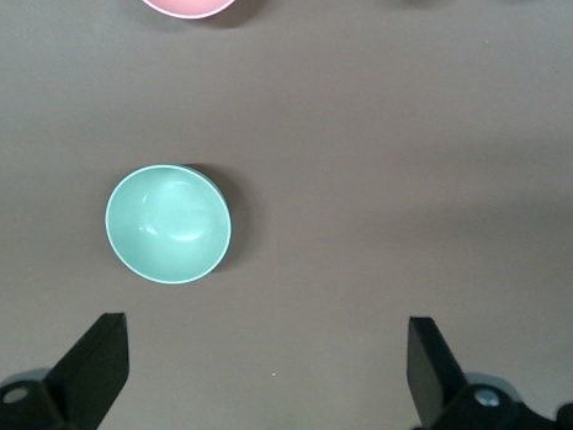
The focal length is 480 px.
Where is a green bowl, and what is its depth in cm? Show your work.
Position in the image: (168, 216)
Edge pixels: (106, 224), (229, 224)
Size in the image = 229 - 106 = 123 px
Real size: about 13.2 cm
Distance from the camera = focal length * real size / size in the image = 480 * 13.2 / 123 = 51.5 cm
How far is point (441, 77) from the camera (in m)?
0.52
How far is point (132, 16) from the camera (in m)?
0.52
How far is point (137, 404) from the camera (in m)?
0.62
